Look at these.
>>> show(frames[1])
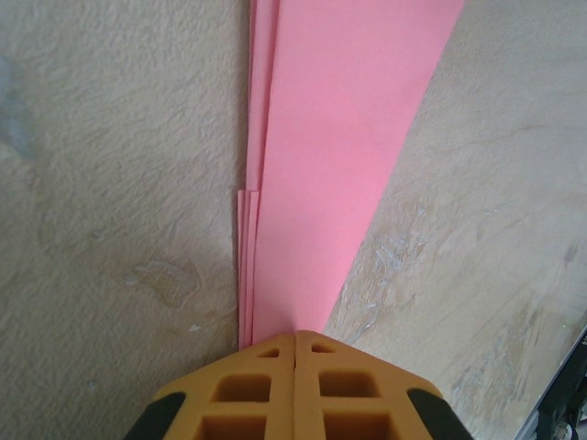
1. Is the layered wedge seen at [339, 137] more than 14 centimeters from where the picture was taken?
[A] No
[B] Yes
A
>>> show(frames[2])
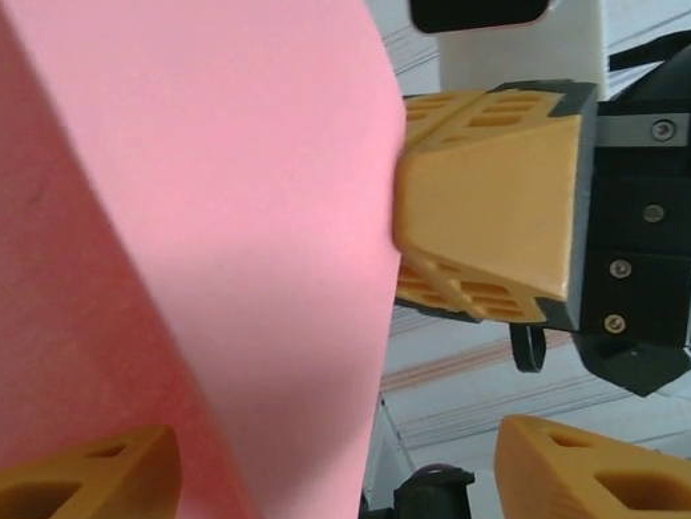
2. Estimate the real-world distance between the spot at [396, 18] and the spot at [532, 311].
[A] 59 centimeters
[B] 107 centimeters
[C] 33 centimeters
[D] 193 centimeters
A
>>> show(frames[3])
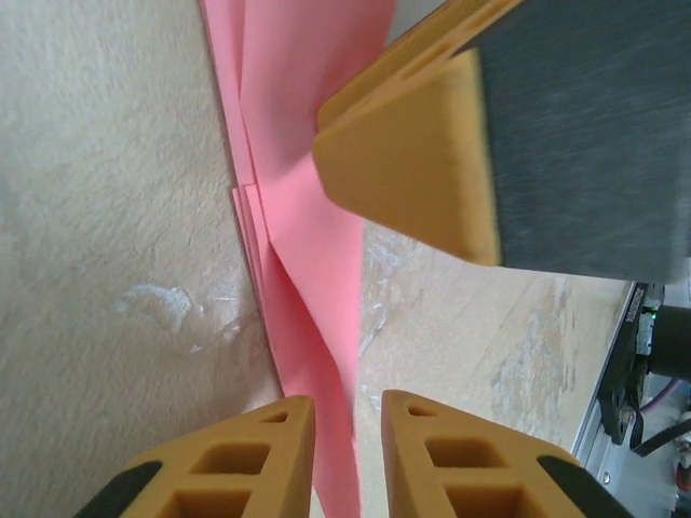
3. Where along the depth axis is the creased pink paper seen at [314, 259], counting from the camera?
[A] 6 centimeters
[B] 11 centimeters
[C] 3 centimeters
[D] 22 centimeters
B
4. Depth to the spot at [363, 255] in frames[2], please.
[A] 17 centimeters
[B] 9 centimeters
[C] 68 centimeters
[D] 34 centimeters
B
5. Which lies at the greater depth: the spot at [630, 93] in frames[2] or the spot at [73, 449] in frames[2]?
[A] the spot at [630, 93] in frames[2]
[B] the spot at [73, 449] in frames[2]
A
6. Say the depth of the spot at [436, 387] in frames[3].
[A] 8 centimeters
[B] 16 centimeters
B
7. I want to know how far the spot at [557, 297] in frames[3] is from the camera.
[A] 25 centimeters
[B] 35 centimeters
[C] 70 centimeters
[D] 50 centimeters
A
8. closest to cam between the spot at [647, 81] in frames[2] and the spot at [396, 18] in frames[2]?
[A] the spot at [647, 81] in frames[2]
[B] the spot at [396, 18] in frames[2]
A
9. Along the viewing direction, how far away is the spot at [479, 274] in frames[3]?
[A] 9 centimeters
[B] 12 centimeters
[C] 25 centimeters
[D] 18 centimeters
D
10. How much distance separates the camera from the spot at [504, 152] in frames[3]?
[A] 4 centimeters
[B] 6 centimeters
B
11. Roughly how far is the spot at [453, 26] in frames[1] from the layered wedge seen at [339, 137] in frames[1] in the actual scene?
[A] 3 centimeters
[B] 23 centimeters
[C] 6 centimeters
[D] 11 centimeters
C
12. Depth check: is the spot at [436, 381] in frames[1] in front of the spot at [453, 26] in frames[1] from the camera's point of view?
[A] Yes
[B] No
B
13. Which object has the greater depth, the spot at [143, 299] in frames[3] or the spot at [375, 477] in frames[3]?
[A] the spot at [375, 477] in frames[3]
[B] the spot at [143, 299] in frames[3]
A
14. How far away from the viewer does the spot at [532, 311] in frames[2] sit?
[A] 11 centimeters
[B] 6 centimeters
A
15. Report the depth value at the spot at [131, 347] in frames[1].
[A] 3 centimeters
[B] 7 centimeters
B
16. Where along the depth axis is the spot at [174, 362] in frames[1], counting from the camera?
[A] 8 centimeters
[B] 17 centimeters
A
